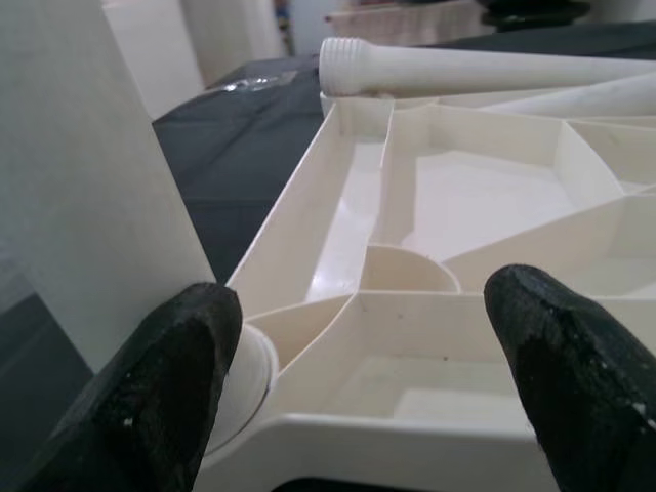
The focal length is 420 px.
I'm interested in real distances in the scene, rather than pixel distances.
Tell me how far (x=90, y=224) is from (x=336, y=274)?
6.06 inches

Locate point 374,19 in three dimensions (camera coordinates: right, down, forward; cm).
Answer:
(10.1, -48.6, 90.9)

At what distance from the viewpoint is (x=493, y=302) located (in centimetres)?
9.7

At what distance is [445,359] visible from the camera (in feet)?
0.531

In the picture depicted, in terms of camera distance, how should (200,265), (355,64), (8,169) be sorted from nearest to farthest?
(8,169), (200,265), (355,64)

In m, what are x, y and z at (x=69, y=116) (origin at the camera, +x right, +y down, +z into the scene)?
(-0.044, -0.021, 0.070)

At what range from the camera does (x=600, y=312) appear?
7.2 centimetres

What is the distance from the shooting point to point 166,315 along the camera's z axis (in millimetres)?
78

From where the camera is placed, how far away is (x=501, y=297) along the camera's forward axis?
93mm

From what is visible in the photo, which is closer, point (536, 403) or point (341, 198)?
point (536, 403)

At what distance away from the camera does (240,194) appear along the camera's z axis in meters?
0.299

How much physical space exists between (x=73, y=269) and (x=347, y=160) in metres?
0.302

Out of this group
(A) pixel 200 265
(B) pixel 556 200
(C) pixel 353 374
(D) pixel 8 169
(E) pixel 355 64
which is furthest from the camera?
(E) pixel 355 64

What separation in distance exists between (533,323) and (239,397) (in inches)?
2.71

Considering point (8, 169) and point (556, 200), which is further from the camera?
point (556, 200)

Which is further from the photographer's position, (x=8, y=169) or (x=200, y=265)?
(x=200, y=265)

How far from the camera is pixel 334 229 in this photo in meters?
0.266

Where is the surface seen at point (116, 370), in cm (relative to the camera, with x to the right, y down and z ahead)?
(-3.3, 2.0, 6.5)

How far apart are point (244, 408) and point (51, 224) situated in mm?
60

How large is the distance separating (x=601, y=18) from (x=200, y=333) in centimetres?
100.2

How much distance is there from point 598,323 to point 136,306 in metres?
0.085

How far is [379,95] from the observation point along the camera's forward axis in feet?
1.258

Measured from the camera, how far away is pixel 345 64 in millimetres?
375
